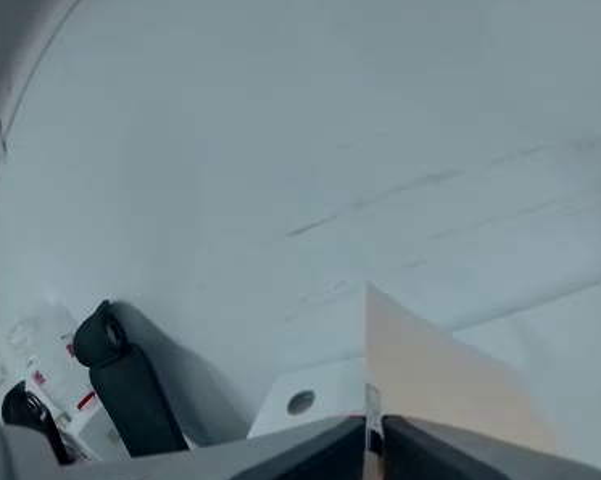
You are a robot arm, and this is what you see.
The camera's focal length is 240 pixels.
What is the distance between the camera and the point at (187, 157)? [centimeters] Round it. 54 cm
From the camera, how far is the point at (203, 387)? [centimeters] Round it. 72 cm
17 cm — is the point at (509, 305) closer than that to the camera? no
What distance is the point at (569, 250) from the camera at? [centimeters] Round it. 31 cm
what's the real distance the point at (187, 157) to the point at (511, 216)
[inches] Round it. 26 in
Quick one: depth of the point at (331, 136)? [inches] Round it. 17 in
